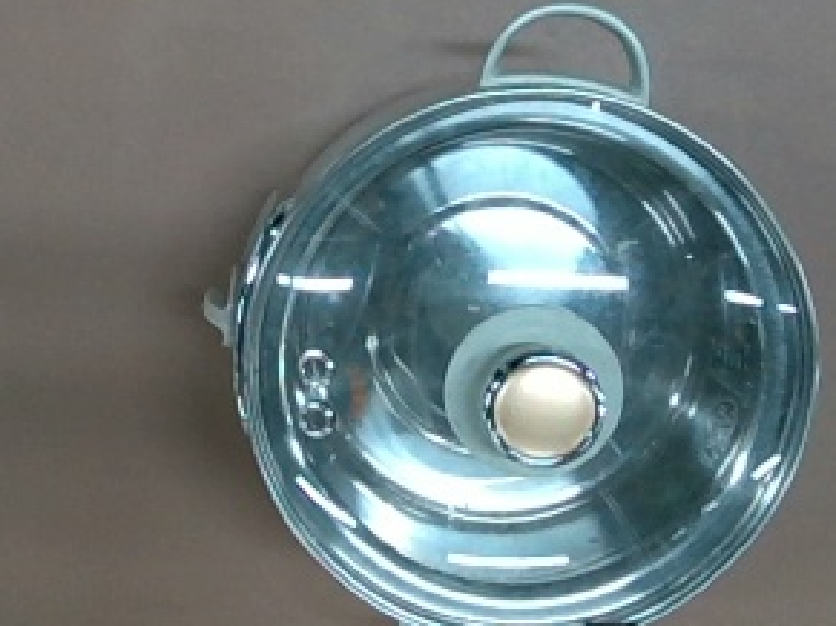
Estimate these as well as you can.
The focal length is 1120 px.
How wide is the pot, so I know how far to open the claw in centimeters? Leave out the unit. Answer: 24.3
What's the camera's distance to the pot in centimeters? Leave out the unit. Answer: 42.1
